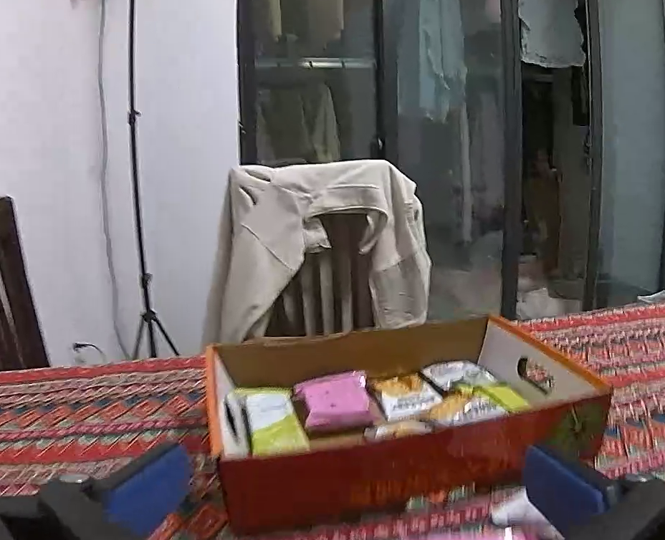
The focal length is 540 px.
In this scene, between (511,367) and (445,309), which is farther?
(445,309)

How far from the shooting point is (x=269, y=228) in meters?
1.309

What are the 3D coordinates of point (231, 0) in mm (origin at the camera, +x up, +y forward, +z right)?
(1006, 1787, -379)

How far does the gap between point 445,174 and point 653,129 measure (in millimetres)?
1147

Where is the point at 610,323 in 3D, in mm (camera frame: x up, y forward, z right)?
(-77, 747, 429)

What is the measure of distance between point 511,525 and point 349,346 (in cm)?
27.8

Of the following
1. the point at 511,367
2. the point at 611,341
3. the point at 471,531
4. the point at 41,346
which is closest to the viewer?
the point at 471,531

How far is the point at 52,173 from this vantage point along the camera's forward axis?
1310 millimetres

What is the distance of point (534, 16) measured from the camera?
271.6 cm

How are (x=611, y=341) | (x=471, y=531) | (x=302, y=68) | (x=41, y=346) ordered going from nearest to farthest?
(x=471, y=531) < (x=611, y=341) < (x=41, y=346) < (x=302, y=68)

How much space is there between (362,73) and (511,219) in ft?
2.951

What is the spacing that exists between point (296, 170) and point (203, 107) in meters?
0.685

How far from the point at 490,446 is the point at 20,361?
990 millimetres

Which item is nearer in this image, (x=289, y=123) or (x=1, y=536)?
(x=1, y=536)

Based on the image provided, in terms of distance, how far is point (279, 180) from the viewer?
1.320 meters

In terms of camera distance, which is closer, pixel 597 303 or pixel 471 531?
pixel 471 531

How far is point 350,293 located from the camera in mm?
1398

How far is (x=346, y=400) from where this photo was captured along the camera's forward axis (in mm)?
504

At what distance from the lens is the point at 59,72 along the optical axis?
1363mm

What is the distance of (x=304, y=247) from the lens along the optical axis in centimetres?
133.8

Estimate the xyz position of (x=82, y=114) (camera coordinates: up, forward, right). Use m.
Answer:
(0.515, 1.557, -0.811)

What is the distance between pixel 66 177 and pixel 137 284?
50.8 cm

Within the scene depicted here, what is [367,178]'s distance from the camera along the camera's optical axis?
4.403ft
